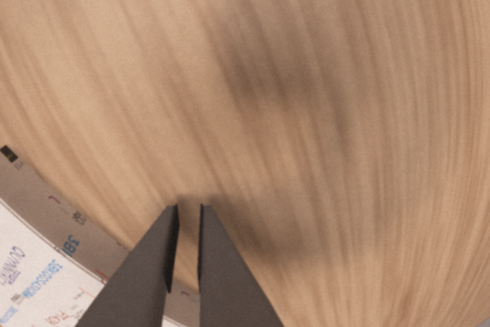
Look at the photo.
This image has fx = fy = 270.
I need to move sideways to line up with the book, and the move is 6.2 cm left.
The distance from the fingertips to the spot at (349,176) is 6.7 cm.
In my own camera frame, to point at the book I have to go down.
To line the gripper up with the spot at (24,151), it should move 7.2 cm left and 2.4 cm up.
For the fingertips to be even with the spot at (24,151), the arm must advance 0.8 cm.
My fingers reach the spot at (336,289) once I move 8.1 cm right, 6.9 cm down and 0.8 cm forward.
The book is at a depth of 9.1 cm.
